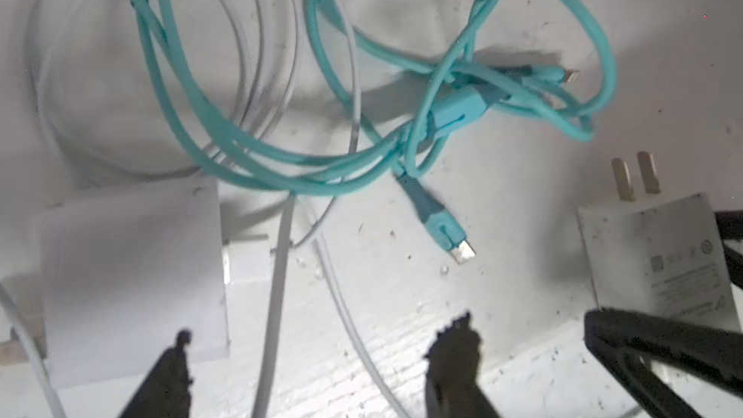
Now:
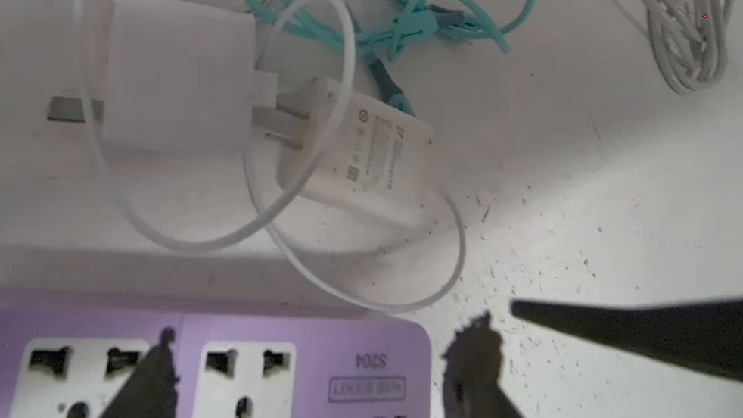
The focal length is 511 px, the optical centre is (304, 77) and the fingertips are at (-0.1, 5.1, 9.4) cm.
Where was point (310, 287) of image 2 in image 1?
out of view
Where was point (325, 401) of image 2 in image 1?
out of view
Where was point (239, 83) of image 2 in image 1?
[207, 272]
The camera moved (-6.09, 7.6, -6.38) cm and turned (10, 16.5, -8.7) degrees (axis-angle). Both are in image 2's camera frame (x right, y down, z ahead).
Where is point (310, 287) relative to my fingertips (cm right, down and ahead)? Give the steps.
Same point in image 1: out of view, so can't triangulate
Depth by eye ≈ 21.4 cm
Right of the camera ≈ 0.3 cm
Down from the camera ≈ 8.2 cm
From the fingertips = (right, down, depth) − fingertips = (0.3, 8.2, 21.4) − (-0.1, 5.1, 9.4) = (0.4, 3.1, 12.0) cm
Between the fingers? no
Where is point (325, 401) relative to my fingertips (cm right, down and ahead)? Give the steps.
Same point in image 1: out of view, so can't triangulate
Depth by eye ≈ 17.5 cm
Right of the camera ≈ 0.7 cm
Down from the camera ≈ 10.4 cm
From the fingertips = (right, down, depth) − fingertips = (0.7, 10.4, 17.5) − (-0.1, 5.1, 9.4) = (0.8, 5.3, 8.1) cm
Between the fingers? no
